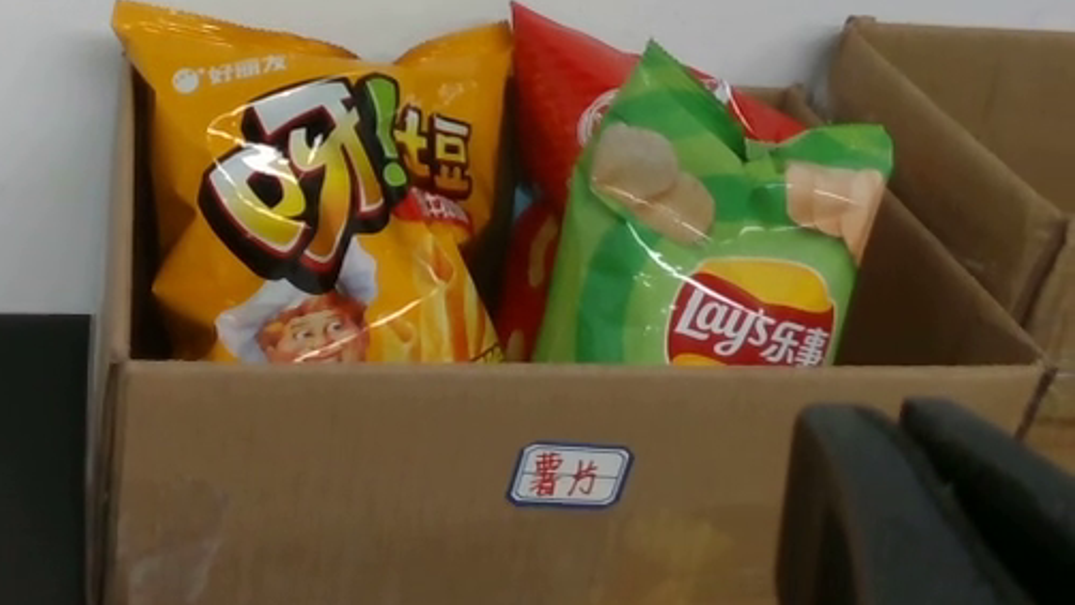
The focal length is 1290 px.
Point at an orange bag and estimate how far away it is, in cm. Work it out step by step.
Location: (328, 178)
Edges: (155, 180), (495, 193)
Size in pixels = sqrt((495 - 155)^2 + (193 - 180)^2) = 340 px
Actual size ≈ 14.6 cm
Depth = focal length * actual size / size in pixels = 1290 * 14.6 / 340 = 55.4 cm
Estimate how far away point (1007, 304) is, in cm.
47.4
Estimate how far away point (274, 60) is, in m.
0.522
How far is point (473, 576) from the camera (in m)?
0.439
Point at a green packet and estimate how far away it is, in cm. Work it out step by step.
Location: (712, 246)
Edges: (569, 194), (854, 278)
Size in pixels = sqrt((854 - 569)^2 + (278 - 194)^2) = 297 px
Actual size ≈ 11.0 cm
Depth = focal length * actual size / size in pixels = 1290 * 11.0 / 297 = 47.8 cm
